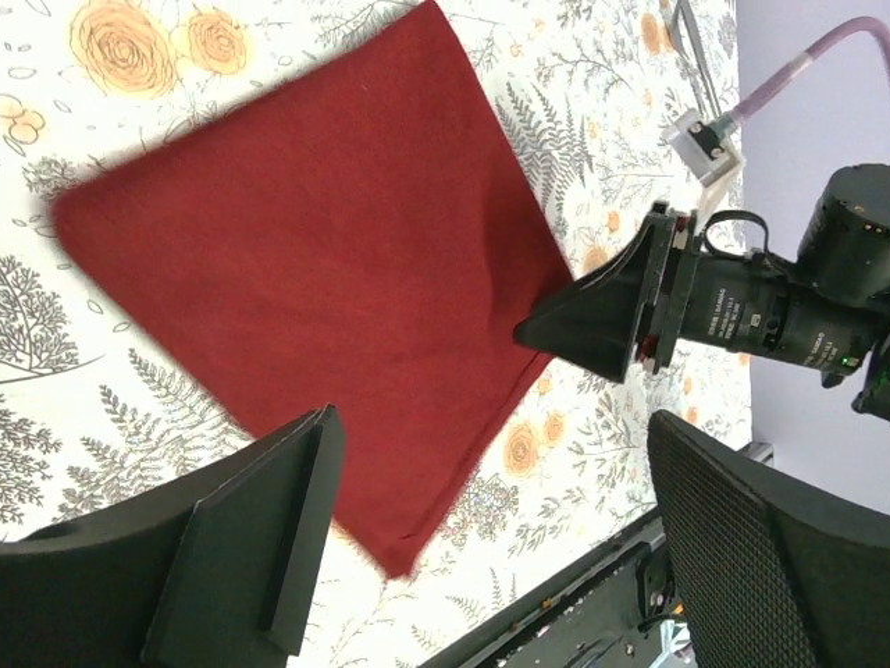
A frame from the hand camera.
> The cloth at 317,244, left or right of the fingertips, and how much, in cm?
left 9 cm
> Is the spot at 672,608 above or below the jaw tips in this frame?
below
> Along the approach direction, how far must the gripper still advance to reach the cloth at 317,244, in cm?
15 cm
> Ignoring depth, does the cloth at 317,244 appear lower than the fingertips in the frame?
no
